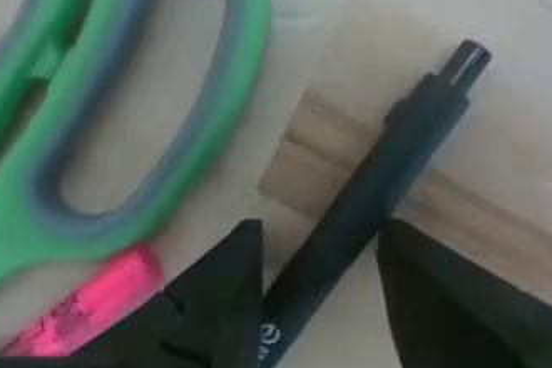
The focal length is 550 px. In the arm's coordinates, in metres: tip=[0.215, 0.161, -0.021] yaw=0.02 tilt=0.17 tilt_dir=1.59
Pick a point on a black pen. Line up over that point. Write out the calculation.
Black pen: at (380, 189)
Where the gripper would land: (325, 244)
Offset right in the picture ≈ 0.008 m
Offset up in the picture ≈ 0.014 m
Picture right, in the arm's axes = (cos(yaw), sin(yaw)) = (cos(0.02), sin(0.02)) = (1.000, 0.020)
Picture up, in the arm's axes = (-sin(yaw), cos(yaw)) = (-0.020, 1.000)
Move = offset right * picture right + offset up * picture up = 0.008 * (1.000, 0.020) + 0.014 * (-0.020, 1.000) = (0.008, 0.014) m
Goal = tip + move = (0.215, 0.161) + (0.008, 0.014) = (0.223, 0.175) m
Length of the move = sqrt(0.008^2 + 0.014^2) = 0.016 m
Lined up before moving (within 0.02 m)? 0.016 < 0.02, so yes
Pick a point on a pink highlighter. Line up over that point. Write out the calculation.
Pink highlighter: at (79, 322)
Where the gripper would land: (325, 244)
Offset right in the picture ≈ -0.046 m
Offset up in the picture ≈ -0.012 m
Picture right, in the arm's axes = (cos(yaw), sin(yaw)) = (cos(0.02), sin(0.02)) = (1.000, 0.020)
Picture up, in the arm's axes = (-sin(yaw), cos(yaw)) = (-0.020, 1.000)
Move = offset right * picture right + offset up * picture up = -0.046 * (1.000, 0.020) + (-0.012) * (-0.020, 1.000) = (-0.046, -0.013) m
Goal = tip + move = (0.215, 0.161) + (-0.046, -0.013) = (0.169, 0.148) m
Length of the move = sqrt((-0.046)^2 + (-0.013)^2) = 0.048 m
Lined up before moving (within 0.02 m)? 0.048 >= 0.02, so no
